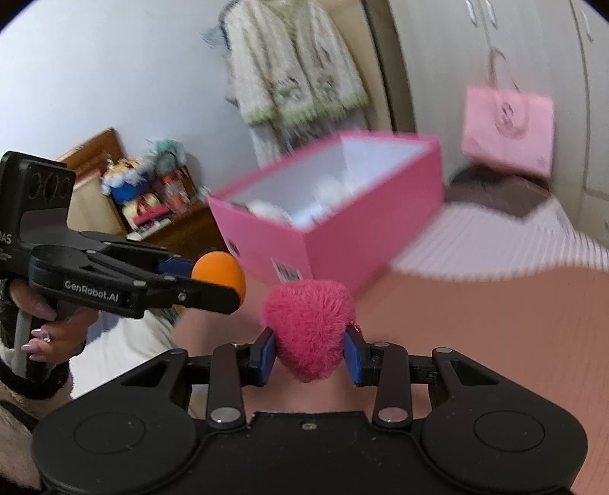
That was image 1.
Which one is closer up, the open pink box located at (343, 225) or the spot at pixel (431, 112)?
the open pink box located at (343, 225)

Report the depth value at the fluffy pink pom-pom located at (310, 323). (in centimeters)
13.8 cm

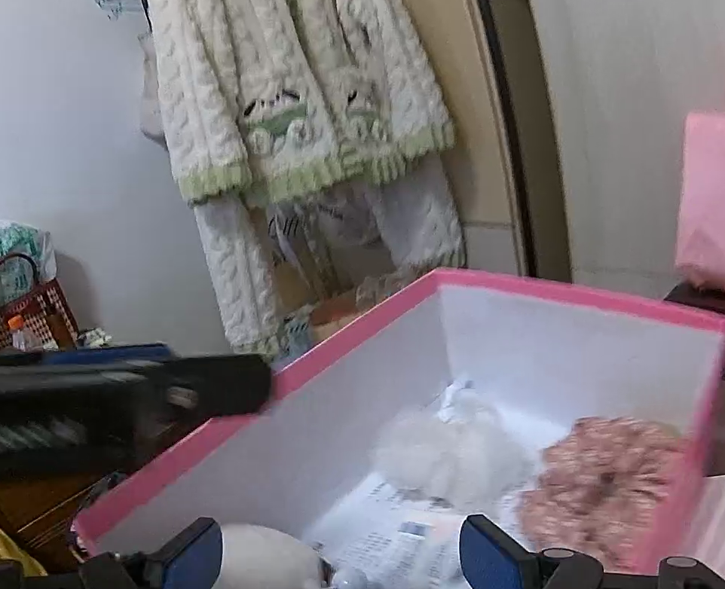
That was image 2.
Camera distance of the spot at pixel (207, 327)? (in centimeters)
158.4 cm

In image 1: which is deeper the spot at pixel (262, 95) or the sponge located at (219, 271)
the spot at pixel (262, 95)

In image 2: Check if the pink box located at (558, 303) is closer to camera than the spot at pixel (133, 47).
yep

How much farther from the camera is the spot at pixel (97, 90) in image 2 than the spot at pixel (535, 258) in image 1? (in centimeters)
101.0 cm

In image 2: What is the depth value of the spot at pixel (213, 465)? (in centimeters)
26.8 cm

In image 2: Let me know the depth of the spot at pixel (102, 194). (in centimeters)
134.1 cm

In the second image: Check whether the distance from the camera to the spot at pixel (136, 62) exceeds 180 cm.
nope

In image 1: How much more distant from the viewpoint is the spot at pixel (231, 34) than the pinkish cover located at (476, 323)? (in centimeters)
54.5 cm

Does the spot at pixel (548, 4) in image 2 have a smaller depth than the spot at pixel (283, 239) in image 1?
nope

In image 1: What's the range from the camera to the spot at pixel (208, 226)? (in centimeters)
124.8 cm

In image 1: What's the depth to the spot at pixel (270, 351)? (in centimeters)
11.9 cm

